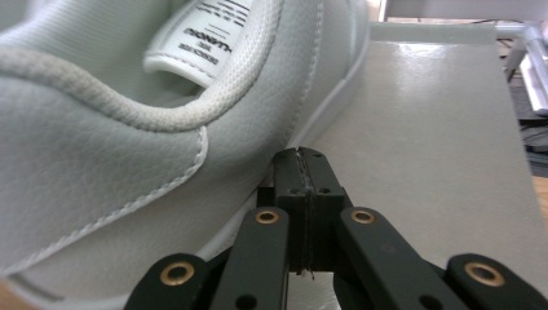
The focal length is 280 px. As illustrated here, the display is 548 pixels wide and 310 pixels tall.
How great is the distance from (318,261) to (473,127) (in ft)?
0.45

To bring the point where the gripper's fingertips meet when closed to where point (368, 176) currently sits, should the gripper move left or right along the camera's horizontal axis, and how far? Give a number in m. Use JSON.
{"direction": "right", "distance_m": 0.041}

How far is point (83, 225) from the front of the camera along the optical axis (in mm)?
86

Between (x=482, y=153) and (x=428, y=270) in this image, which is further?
(x=482, y=153)

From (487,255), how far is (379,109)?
0.10 m

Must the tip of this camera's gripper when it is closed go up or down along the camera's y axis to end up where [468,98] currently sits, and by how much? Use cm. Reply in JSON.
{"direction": "up", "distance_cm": 4.2}

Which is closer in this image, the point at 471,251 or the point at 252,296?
the point at 252,296

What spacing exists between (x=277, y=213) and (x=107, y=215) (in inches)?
2.18

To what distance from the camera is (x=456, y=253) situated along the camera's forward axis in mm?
116

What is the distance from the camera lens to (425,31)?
23.2 centimetres

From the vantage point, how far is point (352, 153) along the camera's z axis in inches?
6.29

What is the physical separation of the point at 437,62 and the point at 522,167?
0.10 metres

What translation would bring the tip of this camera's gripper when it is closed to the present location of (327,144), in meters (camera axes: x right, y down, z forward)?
(0.023, -0.013, 0.055)

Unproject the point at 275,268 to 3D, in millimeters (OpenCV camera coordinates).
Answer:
(0, 22, 54)

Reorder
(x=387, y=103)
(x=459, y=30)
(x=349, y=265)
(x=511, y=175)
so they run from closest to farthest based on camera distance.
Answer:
(x=349, y=265), (x=511, y=175), (x=387, y=103), (x=459, y=30)

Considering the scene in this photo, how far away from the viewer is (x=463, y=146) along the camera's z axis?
0.15 meters

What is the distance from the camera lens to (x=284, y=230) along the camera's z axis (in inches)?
2.54

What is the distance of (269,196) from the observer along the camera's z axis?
9.3 centimetres

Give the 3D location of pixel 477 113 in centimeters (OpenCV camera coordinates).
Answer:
(12.1, -2.5, 16.5)

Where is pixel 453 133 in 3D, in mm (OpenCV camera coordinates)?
(101, -12, 158)

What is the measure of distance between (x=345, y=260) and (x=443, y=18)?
1.80m

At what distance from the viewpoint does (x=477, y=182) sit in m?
0.14

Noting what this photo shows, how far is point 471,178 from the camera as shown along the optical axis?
13.7cm

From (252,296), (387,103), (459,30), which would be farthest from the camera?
(459,30)

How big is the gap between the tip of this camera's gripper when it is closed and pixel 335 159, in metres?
0.05

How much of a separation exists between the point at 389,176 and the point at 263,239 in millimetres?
105

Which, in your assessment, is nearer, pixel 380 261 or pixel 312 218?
pixel 380 261
